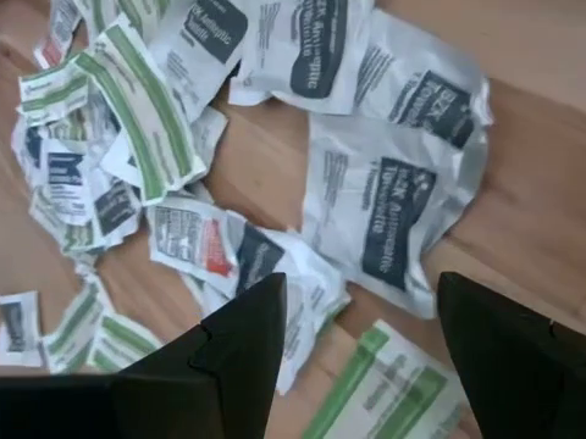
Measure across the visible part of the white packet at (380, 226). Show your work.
Actual size ≈ 5.0 cm
Edge pixels: (369, 288), (400, 127)
Apparent size = √((400 - 369)² + (288 - 127)²) = 164 px
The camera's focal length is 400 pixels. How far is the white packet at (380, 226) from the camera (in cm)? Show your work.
Distance = focal length × actual size / apparent size = 400 × 5.0 / 164 = 12.2 cm
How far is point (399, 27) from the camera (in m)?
0.114
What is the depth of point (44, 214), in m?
0.248
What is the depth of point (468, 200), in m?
0.105
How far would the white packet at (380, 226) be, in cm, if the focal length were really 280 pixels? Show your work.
Distance = focal length × actual size / apparent size = 280 × 5.0 / 164 = 8.5 cm
